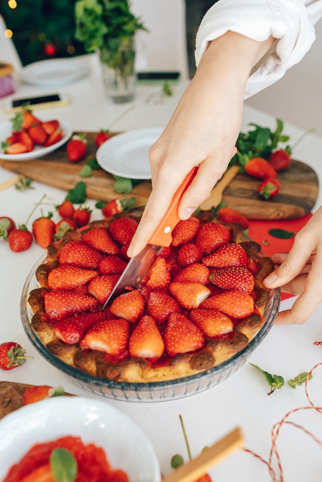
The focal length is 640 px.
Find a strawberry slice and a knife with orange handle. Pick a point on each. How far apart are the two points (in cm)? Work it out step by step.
Strawberry slice: pixel (66, 303), depth ≈ 70.5 cm
Knife with orange handle: pixel (153, 244), depth ≈ 72.0 cm
Offset across the image ≈ 11.6 cm
Depth offset = 72.0 − 70.5 = 1.5 cm
Total distance = √(offset across the image² + depth offset²) = √(11.6² + 1.5²) = 11.7 cm
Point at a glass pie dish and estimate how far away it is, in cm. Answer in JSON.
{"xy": [151, 386], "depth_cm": 61.8}
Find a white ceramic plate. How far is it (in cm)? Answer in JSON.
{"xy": [54, 72], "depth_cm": 152.8}
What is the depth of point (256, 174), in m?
1.001
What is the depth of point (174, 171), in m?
0.644
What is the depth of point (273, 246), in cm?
87.9
